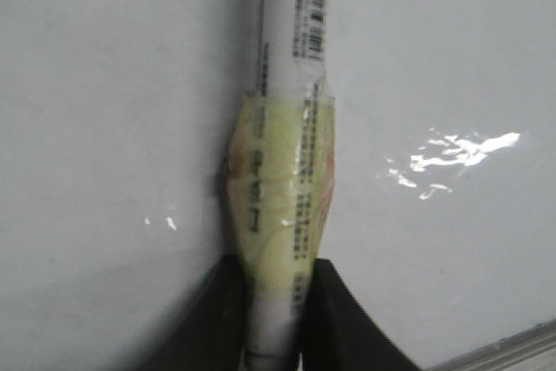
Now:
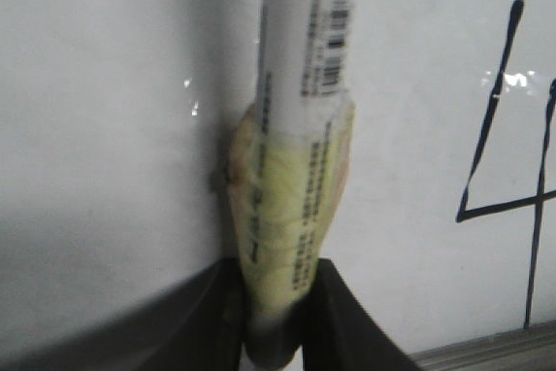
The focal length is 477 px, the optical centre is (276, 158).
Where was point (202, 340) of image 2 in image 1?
on the gripper
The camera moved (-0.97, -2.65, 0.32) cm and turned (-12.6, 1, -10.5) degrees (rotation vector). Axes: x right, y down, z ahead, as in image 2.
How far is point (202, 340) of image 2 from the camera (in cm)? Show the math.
Same point in image 1: it moves with the camera, so can't triangulate
Estimated depth ≈ 7.8 cm
